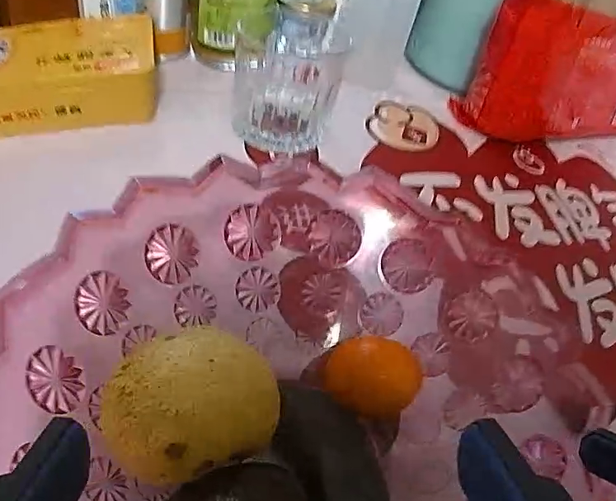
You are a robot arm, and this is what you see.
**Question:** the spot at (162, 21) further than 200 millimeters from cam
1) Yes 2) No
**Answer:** 1

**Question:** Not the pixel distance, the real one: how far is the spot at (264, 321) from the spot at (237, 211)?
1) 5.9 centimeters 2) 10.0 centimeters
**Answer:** 1

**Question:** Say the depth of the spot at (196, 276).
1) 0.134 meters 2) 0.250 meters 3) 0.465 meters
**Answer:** 2

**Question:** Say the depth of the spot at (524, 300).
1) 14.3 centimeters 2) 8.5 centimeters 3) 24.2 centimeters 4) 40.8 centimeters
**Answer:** 3

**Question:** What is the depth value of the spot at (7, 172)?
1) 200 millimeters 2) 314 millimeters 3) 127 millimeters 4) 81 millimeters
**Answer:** 2

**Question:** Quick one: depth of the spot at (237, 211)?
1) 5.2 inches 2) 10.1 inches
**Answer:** 2

